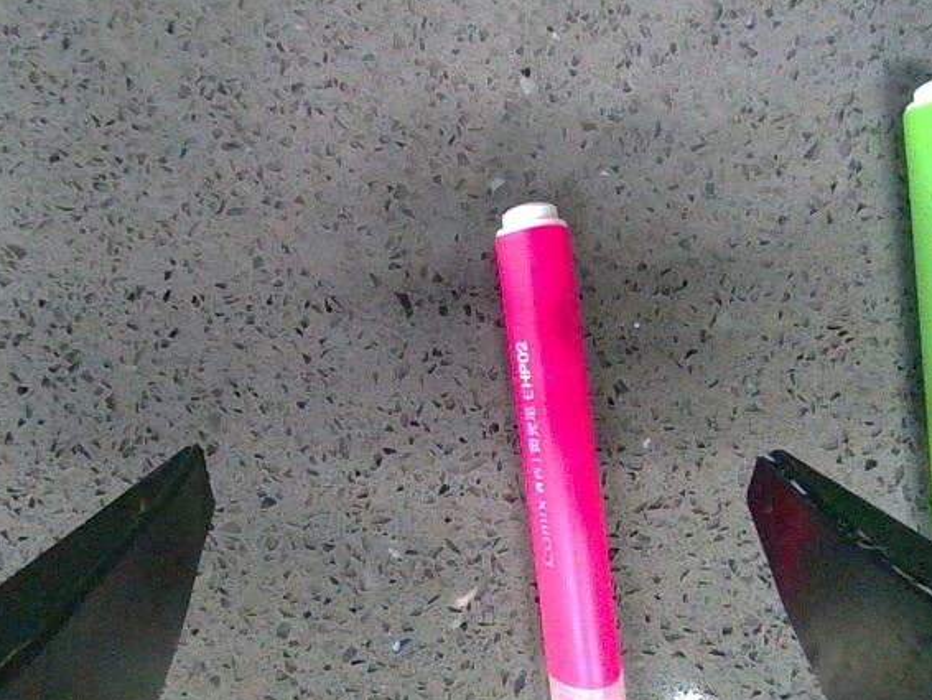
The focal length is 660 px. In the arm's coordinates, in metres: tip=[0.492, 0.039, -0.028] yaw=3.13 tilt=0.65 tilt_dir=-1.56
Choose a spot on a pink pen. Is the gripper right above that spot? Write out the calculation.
Pink pen: pixel (557, 462)
Going straight down, the gripper lands at: (454, 450)
Offset right in the picture ≈ 0.020 m
Offset up in the picture ≈ -0.002 m
Picture right, in the arm's axes = (cos(yaw), sin(yaw)) = (cos(3.13), sin(3.13)) = (-1.000, 0.012)
Picture up, in the arm's axes = (-sin(yaw), cos(yaw)) = (-0.012, -1.000)
Move = offset right × picture right + offset up × picture up = 0.020 × (-1.000, 0.012) + (-0.002) × (-0.012, -1.000) = (-0.020, 0.002) m
New position = tip + move = (0.492, 0.039) + (-0.020, 0.002) = (0.472, 0.041) m
Distance to move = √((-0.020)² + 0.002²) = 0.02010 m
Lined up (within 0.02 m)? 0.02010 ≥ 0.02, so no
